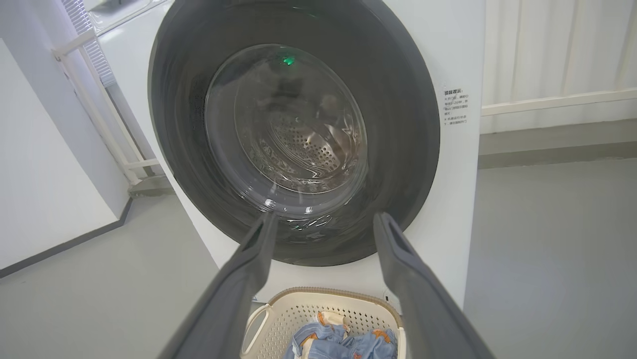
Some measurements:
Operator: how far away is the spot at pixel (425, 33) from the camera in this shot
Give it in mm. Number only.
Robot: 288
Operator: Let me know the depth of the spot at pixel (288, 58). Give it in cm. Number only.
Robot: 35.5
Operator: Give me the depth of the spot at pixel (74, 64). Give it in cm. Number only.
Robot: 133.0
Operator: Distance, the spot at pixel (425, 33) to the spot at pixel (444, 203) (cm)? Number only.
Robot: 24.5
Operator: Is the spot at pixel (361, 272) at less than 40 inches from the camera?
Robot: Yep.
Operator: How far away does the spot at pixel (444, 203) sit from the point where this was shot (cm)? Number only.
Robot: 38.6
